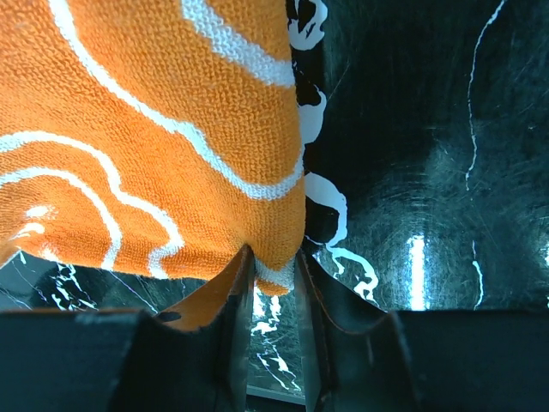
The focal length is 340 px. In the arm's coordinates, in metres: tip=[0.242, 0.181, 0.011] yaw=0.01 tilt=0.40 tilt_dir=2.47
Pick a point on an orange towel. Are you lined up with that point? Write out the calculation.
Orange towel: pixel (153, 129)
Where the gripper would land: (273, 253)
Offset right in the image: about -0.037 m
Offset up in the image: about 0.058 m
Image right, in the arm's axes = (cos(yaw), sin(yaw)) = (cos(0.01), sin(0.01)) = (1.000, 0.010)
Image up, in the arm's axes = (-sin(yaw), cos(yaw)) = (-0.010, 1.000)
Move = offset right * image right + offset up * image up = -0.037 * (1.000, 0.010) + 0.058 * (-0.010, 1.000) = (-0.038, 0.058) m
Goal = tip + move = (0.242, 0.181) + (-0.038, 0.058) = (0.204, 0.239) m
Length of the move = sqrt((-0.038)^2 + 0.058^2) = 0.069 m
Lined up (within 0.02 m)? 0.069 >= 0.02, so no
